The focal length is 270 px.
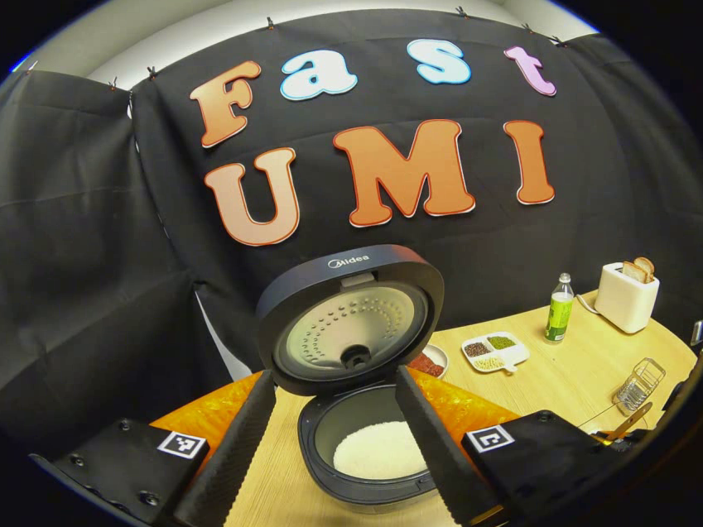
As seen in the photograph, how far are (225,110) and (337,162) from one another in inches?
18.24

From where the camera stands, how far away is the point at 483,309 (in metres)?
0.784

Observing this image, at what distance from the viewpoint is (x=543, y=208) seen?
671mm

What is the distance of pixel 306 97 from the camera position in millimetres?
648

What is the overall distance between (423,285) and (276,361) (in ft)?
0.648

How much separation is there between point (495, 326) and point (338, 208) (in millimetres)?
626

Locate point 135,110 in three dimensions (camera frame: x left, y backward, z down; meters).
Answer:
(0.896, -0.650, -0.758)

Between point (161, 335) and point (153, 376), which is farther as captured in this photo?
point (161, 335)

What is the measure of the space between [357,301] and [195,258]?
0.836 metres

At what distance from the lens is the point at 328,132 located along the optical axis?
2.216 feet

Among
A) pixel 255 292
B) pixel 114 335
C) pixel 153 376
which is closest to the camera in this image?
pixel 114 335

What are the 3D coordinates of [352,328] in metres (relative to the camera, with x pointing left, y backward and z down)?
(-0.002, -0.316, 0.091)

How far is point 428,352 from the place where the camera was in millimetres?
629

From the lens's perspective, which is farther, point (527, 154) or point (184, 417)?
point (527, 154)

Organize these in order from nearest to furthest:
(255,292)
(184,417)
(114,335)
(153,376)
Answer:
(184,417) < (114,335) < (153,376) < (255,292)

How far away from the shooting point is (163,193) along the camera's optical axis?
2.531ft

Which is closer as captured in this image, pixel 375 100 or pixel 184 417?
pixel 184 417

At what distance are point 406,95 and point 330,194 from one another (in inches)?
16.47

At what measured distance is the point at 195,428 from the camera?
7.2 centimetres

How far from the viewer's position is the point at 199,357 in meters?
0.830

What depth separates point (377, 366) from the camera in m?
0.348

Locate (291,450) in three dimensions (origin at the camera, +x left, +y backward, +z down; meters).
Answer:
(0.114, -0.412, 0.446)

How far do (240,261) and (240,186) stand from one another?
0.302m
